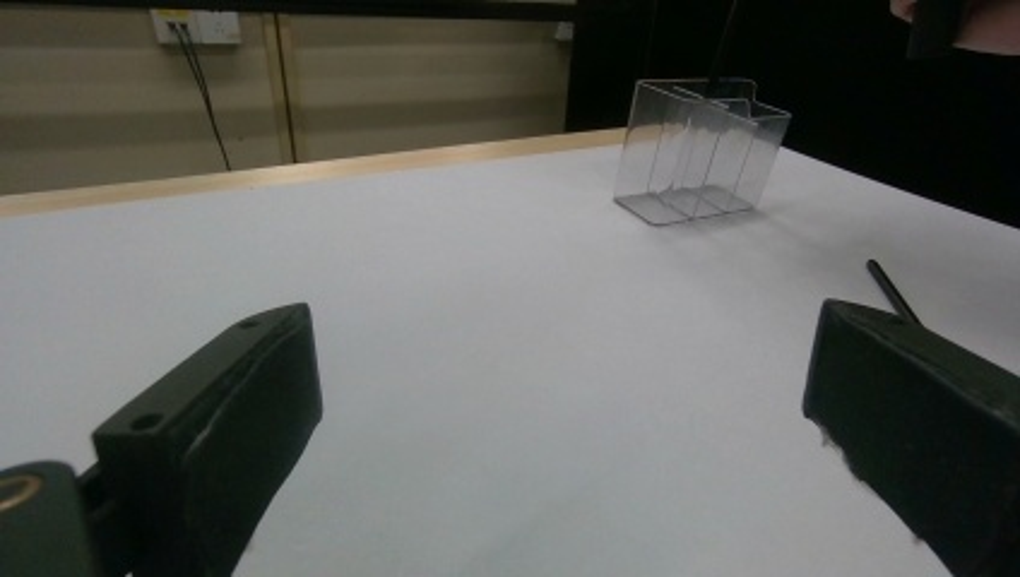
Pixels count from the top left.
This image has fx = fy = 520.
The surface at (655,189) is 2.8cm above the work surface.
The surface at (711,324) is 0.0cm above the work surface.
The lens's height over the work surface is 17.9cm.
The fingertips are 11.1cm off the work surface.
